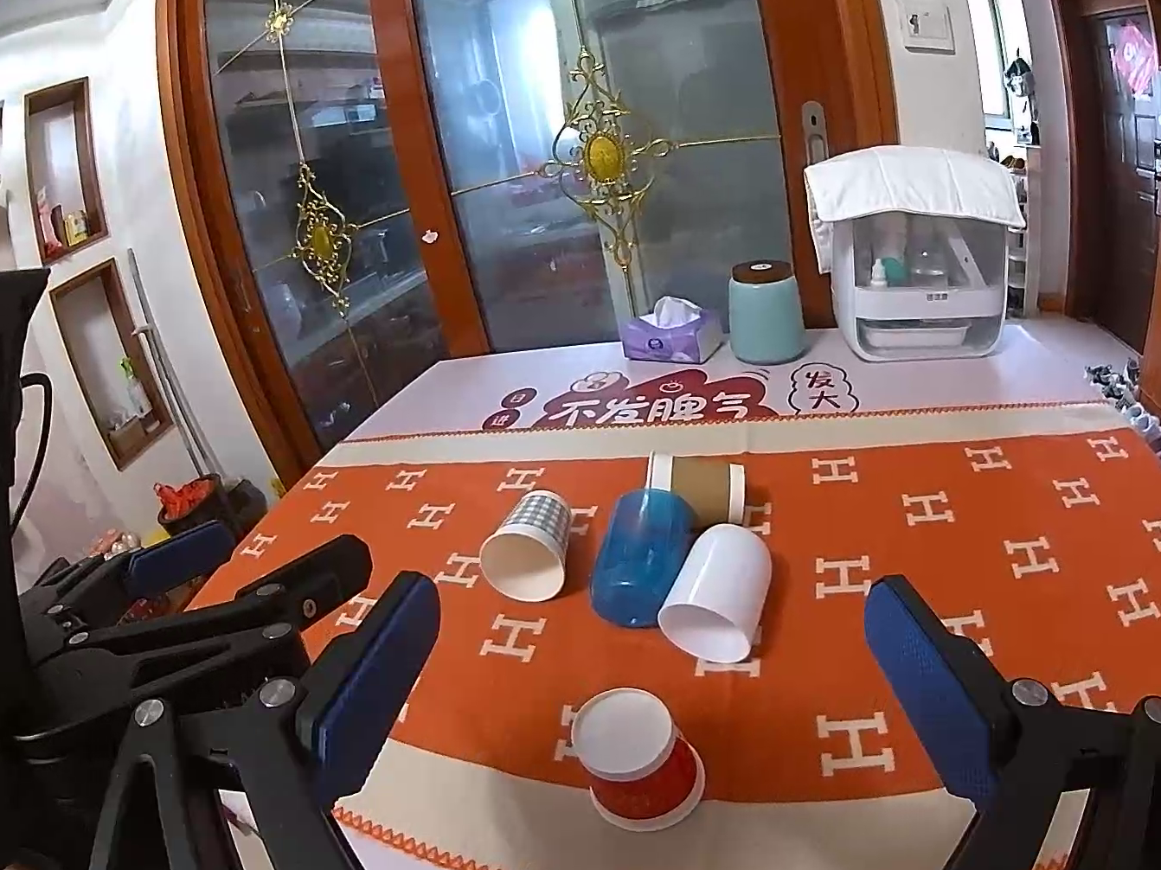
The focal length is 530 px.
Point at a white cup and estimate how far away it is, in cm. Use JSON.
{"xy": [713, 608], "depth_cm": 33.3}
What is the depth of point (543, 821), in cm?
26.6
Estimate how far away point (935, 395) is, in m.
0.621
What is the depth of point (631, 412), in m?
0.712
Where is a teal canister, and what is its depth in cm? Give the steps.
Pixel: (766, 303)
Edges: (765, 260), (768, 364)
Size in pixels = sqrt((768 - 765)**2 + (364 - 260)**2) = 104 px
Real size ~ 15.4 cm
Distance from the camera = focal length * real size / size in pixels = 530 * 15.4 / 104 = 78.5 cm
